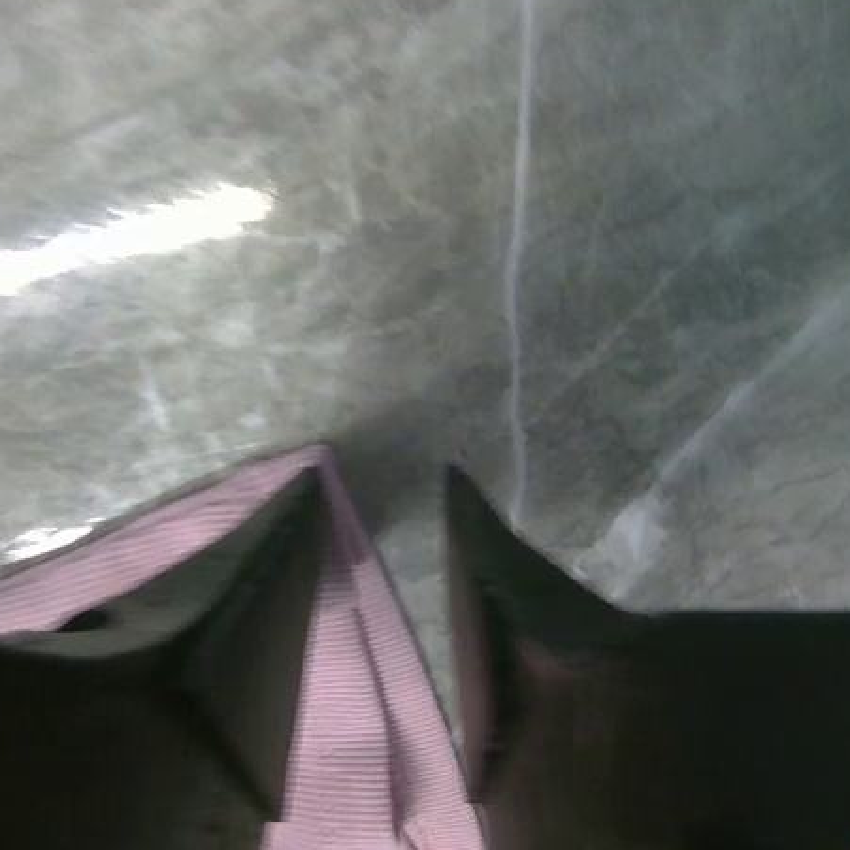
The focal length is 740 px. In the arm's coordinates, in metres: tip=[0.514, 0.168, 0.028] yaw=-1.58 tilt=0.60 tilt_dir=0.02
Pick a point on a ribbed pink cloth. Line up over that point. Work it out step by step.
Ribbed pink cloth: pixel (377, 784)
Where the gripper would land: (383, 468)
Offset right in the image ~ -0.002 m
Offset up in the image ~ -0.086 m
Image right, in the arm's axes = (cos(yaw), sin(yaw)) = (cos(-1.58), sin(-1.58)) = (-0.009, -1.000)
Image up, in the arm's axes = (-sin(yaw), cos(yaw)) = (1.000, -0.009)
Move = offset right * image right + offset up * image up = -0.002 * (-0.009, -1.000) + (-0.086) * (1.000, -0.009) = (-0.086, 0.003) m
Goal = tip + move = (0.514, 0.168) + (-0.086, 0.003) = (0.428, 0.171) m
Length of the move = sqrt((-0.086)**2 + 0.003**2) = 0.086 m
Lined up before moving (within 0.02 m)? 0.086 >= 0.02, so no
